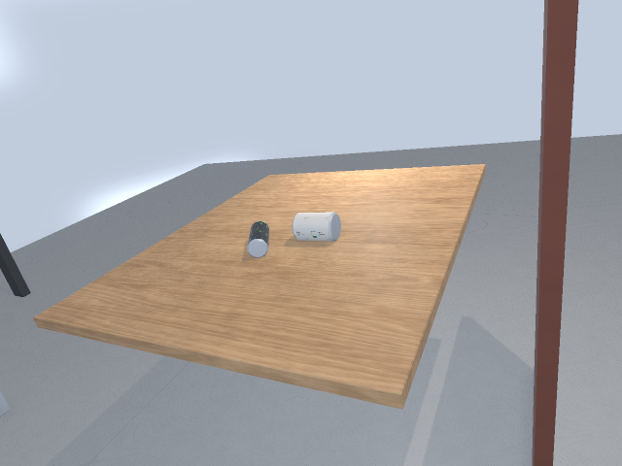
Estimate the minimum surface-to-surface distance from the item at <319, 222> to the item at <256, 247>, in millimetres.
67
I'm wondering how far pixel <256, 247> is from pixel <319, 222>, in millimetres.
170
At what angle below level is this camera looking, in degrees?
22
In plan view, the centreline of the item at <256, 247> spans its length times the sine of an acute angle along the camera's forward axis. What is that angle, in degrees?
86
